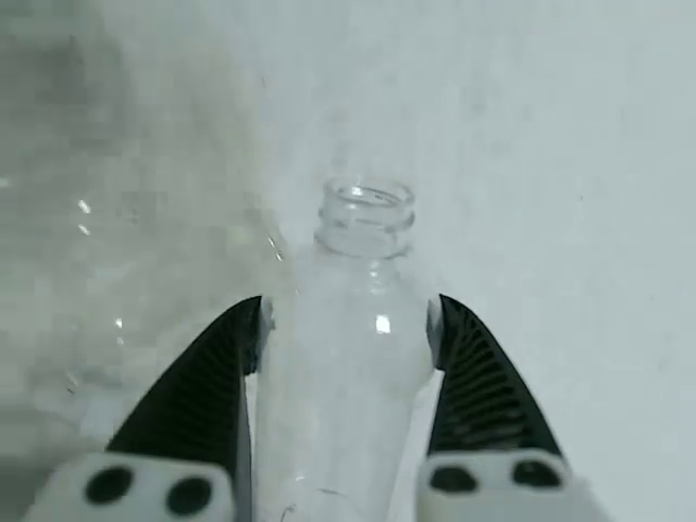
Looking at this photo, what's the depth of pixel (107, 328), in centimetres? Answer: 22.6 centimetres
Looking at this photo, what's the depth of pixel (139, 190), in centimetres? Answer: 21.8 centimetres
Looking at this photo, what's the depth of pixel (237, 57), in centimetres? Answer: 21.1 centimetres
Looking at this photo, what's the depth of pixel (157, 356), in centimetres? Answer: 23.1 centimetres
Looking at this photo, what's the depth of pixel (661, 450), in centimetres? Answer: 27.1 centimetres
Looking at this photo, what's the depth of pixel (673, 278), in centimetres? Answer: 25.1 centimetres
